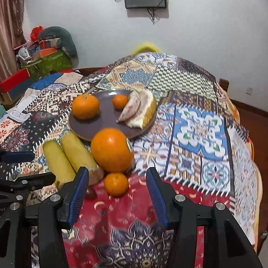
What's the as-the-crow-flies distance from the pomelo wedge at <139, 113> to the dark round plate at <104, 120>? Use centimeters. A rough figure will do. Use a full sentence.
Taking depth into account, the pomelo wedge at <139, 113> and the dark round plate at <104, 120> are 8 cm apart.
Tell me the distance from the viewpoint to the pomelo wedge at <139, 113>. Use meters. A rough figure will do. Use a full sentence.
The pomelo wedge at <139, 113> lies at roughly 0.29 m from the camera.
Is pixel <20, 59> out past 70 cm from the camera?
Yes.
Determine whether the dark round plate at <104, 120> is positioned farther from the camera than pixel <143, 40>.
No.
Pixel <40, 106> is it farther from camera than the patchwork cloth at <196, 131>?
Yes.
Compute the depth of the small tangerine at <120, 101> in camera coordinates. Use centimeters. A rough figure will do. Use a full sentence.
In this image, the depth of the small tangerine at <120, 101> is roughly 32 cm.
